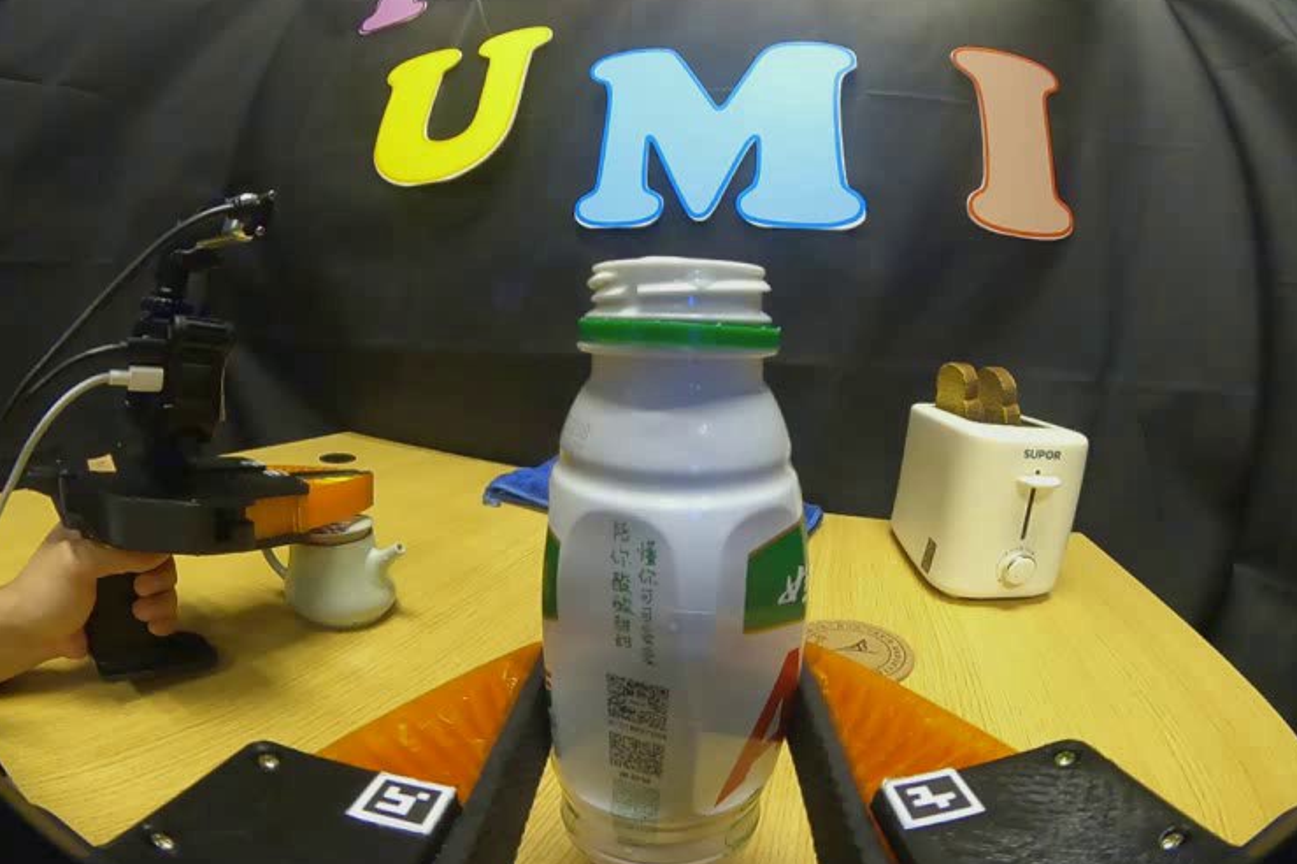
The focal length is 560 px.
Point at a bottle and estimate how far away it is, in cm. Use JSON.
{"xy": [680, 541], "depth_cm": 8.5}
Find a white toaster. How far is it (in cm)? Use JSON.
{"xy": [990, 476], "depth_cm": 37.7}
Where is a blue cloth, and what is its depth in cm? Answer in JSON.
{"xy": [523, 485], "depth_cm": 61.0}
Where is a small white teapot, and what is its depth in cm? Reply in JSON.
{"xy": [336, 573], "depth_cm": 29.8}
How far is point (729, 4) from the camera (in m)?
0.598
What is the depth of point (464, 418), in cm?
76.4
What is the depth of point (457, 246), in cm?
72.3
